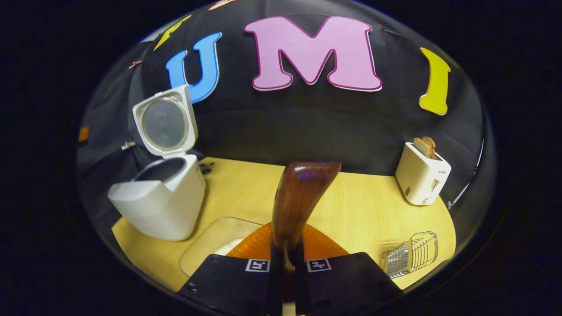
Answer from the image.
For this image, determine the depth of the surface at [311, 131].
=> 455 millimetres
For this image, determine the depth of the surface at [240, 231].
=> 309 millimetres
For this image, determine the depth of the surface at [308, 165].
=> 76 millimetres
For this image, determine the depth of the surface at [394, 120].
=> 337 millimetres
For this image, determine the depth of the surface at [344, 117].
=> 389 millimetres
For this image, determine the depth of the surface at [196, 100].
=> 410 millimetres
